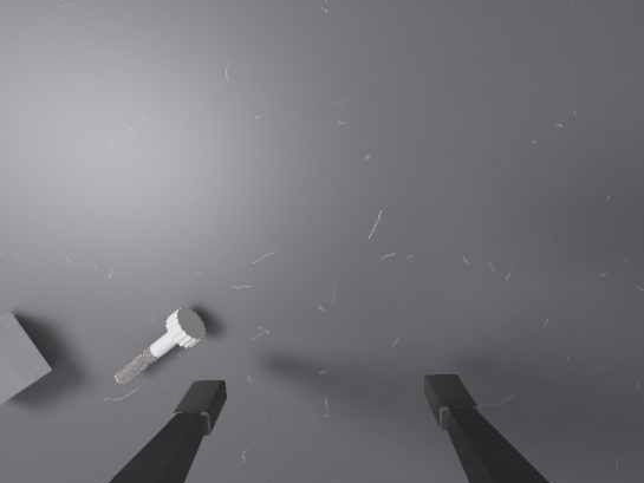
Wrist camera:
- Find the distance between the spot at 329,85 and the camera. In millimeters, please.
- Approximately 121 mm.
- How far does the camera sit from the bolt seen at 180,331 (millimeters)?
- Approximately 123 mm.
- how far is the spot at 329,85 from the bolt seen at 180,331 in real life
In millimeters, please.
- Approximately 103 mm.
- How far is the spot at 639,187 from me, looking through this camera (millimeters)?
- Approximately 123 mm.
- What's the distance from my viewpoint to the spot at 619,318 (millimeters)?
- Approximately 132 mm.
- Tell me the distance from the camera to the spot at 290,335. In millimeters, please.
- Approximately 138 mm.
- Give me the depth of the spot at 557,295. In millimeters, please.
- Approximately 131 mm.
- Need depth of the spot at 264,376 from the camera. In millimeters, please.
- Approximately 141 mm.
